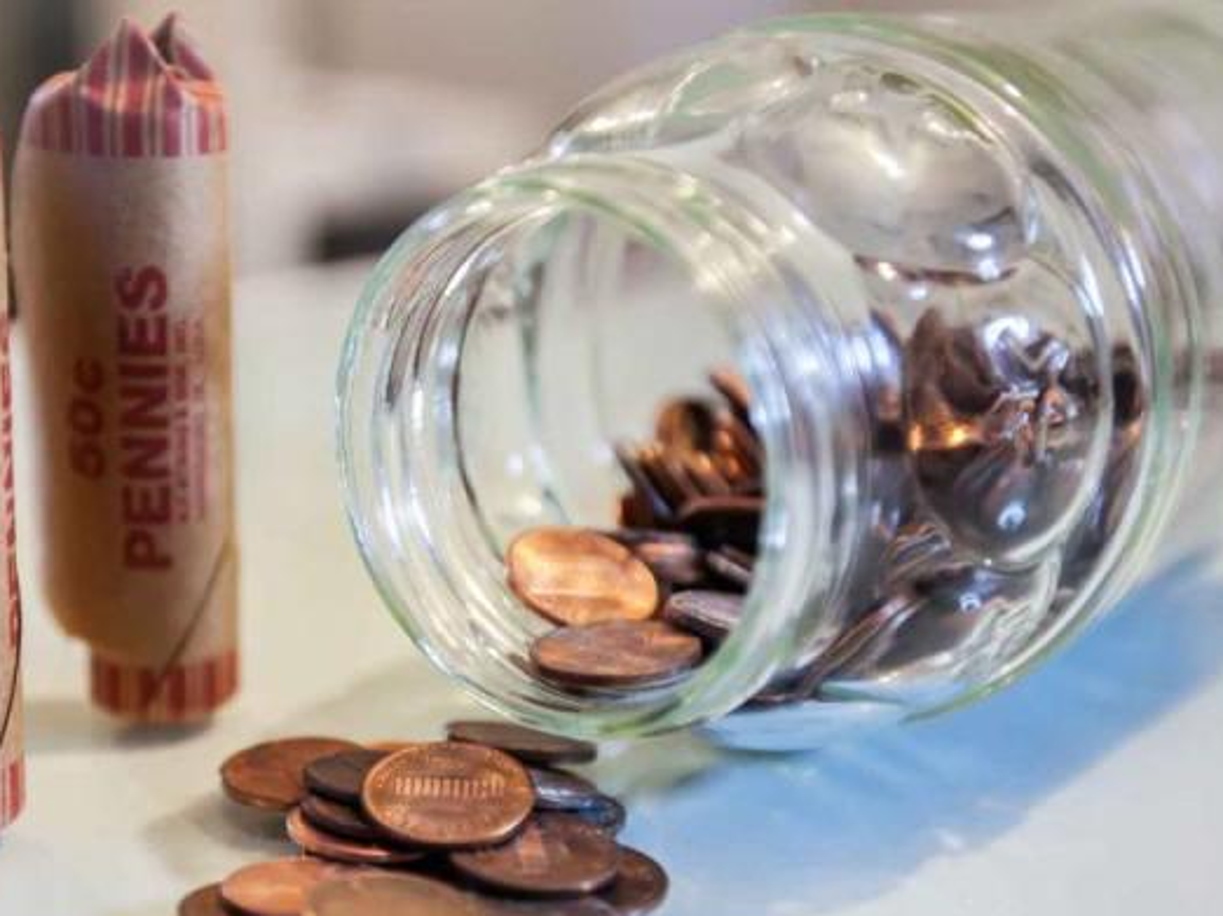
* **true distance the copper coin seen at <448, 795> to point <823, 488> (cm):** 5.2
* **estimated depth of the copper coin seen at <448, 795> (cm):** 27.1
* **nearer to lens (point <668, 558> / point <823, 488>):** point <823, 488>
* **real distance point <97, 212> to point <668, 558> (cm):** 8.0
